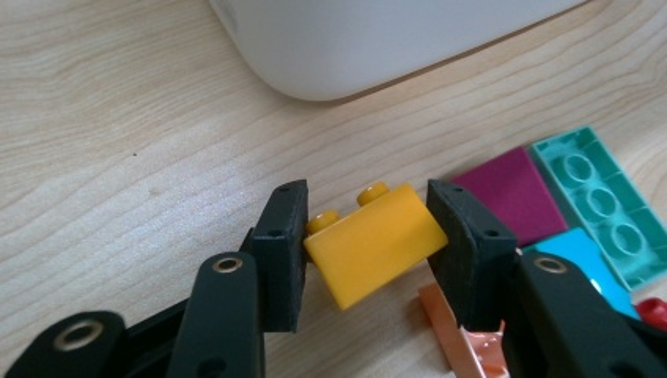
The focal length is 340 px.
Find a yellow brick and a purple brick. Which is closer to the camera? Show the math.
Yellow brick: at (375, 241), depth ≈ 8.6 cm
Purple brick: at (515, 192), depth ≈ 11.6 cm
Compare the depths: 8.6 < 11.6
Answer: yellow brick
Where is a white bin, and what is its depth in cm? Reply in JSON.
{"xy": [378, 40], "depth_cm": 11.7}
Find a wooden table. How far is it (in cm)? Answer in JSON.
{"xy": [118, 118], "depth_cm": 13.8}
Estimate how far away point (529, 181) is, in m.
0.114
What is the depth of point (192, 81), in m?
0.148
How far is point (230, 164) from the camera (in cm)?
13.6
